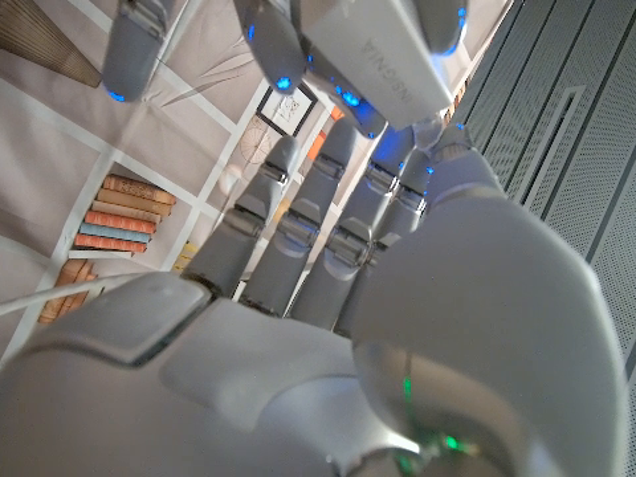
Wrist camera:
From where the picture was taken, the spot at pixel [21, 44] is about 409 mm away.
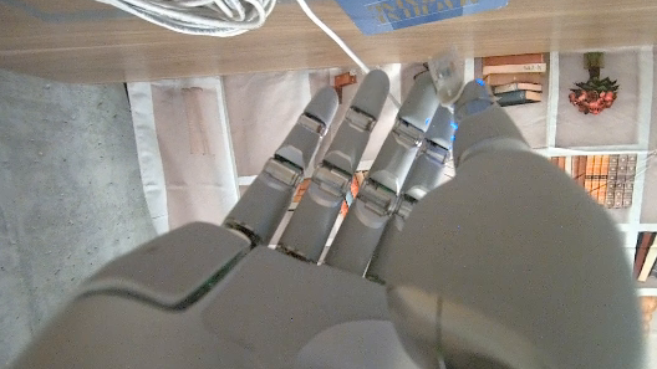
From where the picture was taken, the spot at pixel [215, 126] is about 627 mm away.
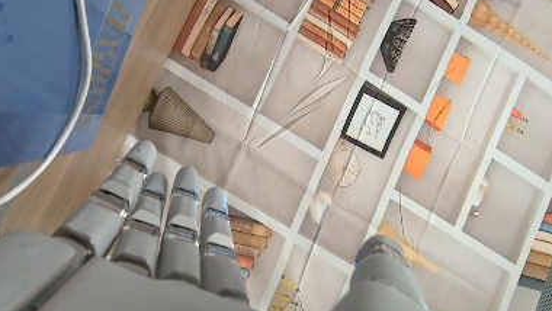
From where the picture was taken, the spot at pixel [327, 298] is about 604 mm away.
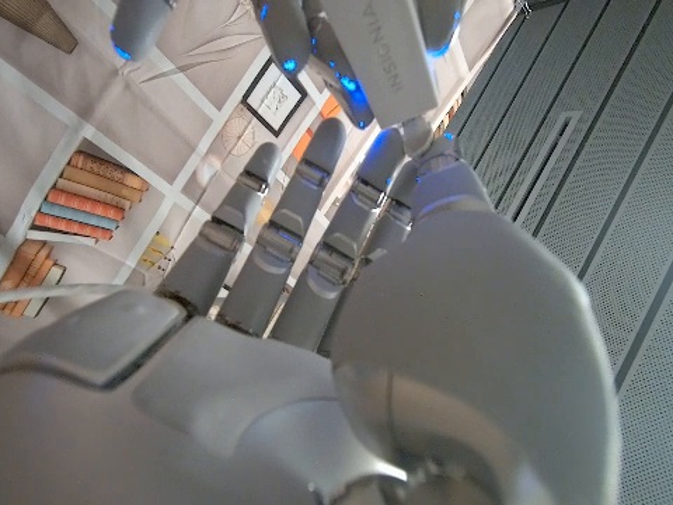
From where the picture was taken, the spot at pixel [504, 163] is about 1610 mm away.
